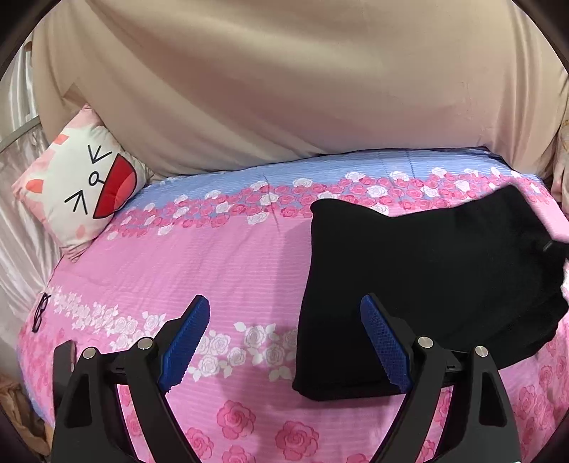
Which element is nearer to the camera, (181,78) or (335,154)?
(181,78)

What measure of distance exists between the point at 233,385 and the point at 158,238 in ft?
1.00

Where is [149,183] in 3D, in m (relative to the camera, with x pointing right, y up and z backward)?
(-0.422, 0.175, -0.580)

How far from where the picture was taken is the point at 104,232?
0.45 metres

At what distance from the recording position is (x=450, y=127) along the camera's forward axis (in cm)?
30.8

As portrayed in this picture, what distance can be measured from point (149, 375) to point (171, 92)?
1.579ft

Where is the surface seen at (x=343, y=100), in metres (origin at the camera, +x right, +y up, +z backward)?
(0.098, 0.230, -0.305)

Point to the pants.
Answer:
(420, 285)

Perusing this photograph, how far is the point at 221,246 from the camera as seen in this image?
319 millimetres

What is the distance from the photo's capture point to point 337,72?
0.861ft

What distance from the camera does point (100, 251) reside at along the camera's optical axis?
384 mm

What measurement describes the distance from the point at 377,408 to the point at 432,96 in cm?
44.8

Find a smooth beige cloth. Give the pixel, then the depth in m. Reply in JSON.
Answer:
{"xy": [285, 78], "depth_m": 0.282}

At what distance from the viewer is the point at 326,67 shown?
0.26 metres

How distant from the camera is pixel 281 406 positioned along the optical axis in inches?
5.87

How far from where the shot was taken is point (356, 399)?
14.2cm

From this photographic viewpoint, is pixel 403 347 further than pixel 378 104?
No

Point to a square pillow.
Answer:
[84,191]

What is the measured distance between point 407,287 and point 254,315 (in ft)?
0.51
